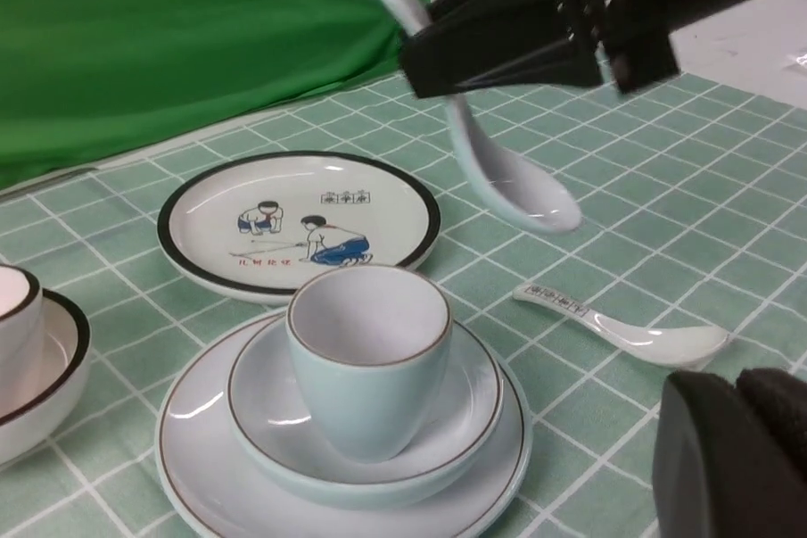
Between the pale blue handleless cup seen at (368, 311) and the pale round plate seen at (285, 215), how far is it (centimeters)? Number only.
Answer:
21.4
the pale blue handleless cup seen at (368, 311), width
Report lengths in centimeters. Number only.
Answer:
6.6
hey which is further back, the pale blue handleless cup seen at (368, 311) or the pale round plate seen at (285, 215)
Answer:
pale round plate
